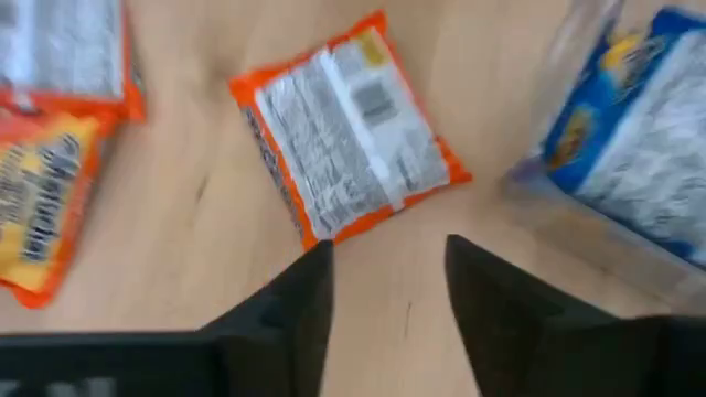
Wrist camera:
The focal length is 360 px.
Prompt: In the wrist image, what vertical offset does the blue-packet bin at [639, 121] have from the end effector's pointing axis?
(1) down 3 centimetres
(2) up 3 centimetres
Response: (2) up 3 centimetres

Prompt: How much do the fingers need to go left or right to get in line with the blue-packet bin at [639, 121]?
(1) left 13 centimetres
(2) right 13 centimetres
Response: (2) right 13 centimetres

Prompt: Checking: how far is the blue-packet bin at [639, 121] from my camera right now?
(1) 10 centimetres
(2) 17 centimetres
Response: (2) 17 centimetres

